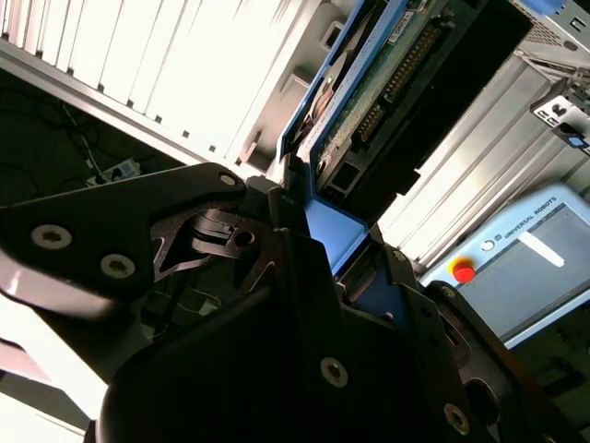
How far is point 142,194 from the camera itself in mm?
87

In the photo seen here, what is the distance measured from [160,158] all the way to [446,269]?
1.194 metres

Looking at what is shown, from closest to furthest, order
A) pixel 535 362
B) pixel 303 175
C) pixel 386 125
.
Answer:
1. pixel 386 125
2. pixel 303 175
3. pixel 535 362

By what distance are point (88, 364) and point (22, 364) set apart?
0.029m

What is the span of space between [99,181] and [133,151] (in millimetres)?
198

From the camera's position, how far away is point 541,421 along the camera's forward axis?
0.282 ft

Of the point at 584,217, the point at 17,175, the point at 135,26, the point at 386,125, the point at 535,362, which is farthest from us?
the point at 535,362

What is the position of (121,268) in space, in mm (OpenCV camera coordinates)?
(-33, 9, 69)

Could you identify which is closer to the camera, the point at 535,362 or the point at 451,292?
the point at 451,292

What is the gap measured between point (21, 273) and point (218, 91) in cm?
44.1

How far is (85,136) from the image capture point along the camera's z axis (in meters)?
1.377

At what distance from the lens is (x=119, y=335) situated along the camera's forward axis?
6.7 cm

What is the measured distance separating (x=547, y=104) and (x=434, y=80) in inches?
11.60

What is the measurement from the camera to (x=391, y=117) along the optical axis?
12.0 cm

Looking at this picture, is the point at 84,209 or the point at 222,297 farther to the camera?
the point at 222,297

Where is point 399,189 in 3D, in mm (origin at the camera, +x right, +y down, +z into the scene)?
(37, -10, 128)

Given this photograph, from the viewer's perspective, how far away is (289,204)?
116mm

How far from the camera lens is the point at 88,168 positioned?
1.442 metres

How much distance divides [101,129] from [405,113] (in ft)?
4.901

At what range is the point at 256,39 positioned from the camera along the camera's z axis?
0.431 meters

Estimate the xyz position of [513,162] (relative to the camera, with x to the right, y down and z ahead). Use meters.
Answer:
(0.301, -0.078, 0.494)

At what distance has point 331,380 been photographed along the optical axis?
0.065m

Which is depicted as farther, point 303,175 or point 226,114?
point 226,114
